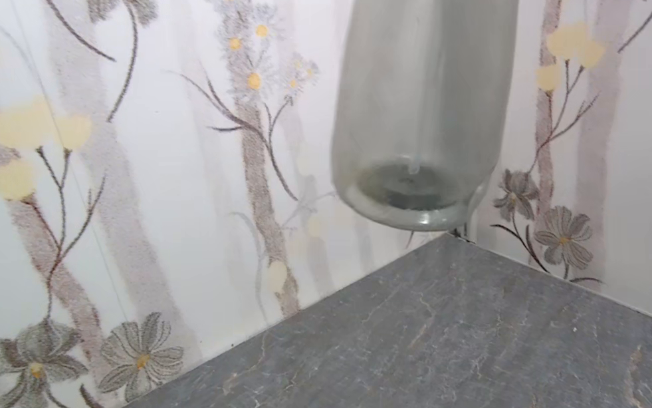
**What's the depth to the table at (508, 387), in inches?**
~19.2 inches

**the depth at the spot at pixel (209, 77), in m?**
~0.573 meters

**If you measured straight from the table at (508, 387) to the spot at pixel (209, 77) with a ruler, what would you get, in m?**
~0.499 meters

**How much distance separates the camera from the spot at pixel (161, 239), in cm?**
~57.6 centimeters

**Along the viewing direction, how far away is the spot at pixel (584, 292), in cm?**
~63.0 centimeters

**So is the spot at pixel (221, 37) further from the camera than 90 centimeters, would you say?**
no

